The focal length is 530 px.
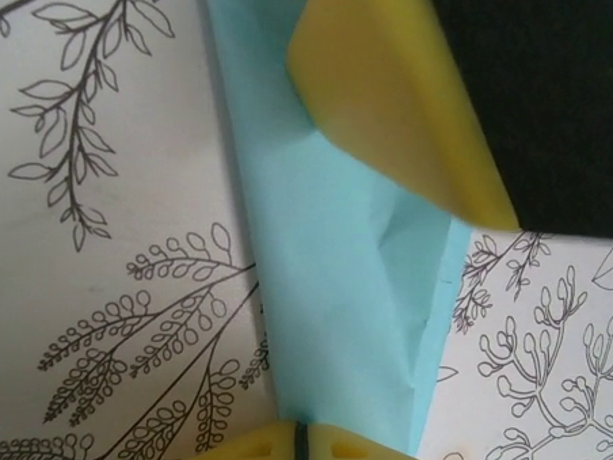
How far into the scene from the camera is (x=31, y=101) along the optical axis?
0.234 ft

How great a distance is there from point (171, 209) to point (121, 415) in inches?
1.29

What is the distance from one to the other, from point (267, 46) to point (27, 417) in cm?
6.6

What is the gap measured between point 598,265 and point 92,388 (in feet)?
0.383

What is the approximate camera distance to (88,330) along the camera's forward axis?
0.251 feet

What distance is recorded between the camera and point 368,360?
98mm

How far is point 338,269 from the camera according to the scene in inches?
3.65

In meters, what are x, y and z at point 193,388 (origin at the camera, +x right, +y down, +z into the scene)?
(-0.018, 0.026, 0.084)

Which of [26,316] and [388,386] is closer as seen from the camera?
[26,316]

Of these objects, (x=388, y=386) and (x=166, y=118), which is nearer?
(x=166, y=118)

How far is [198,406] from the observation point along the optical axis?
0.085 m

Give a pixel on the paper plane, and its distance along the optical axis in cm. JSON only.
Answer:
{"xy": [341, 296], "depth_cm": 9.3}

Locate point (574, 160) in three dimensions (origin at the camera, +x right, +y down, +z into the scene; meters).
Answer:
(0.023, -0.006, 0.047)

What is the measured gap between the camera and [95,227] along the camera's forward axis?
76 mm

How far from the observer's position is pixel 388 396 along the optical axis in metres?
0.101

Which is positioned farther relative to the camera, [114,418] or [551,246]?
[551,246]

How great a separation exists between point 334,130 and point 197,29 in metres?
0.026

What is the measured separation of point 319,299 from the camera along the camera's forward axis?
0.092 m
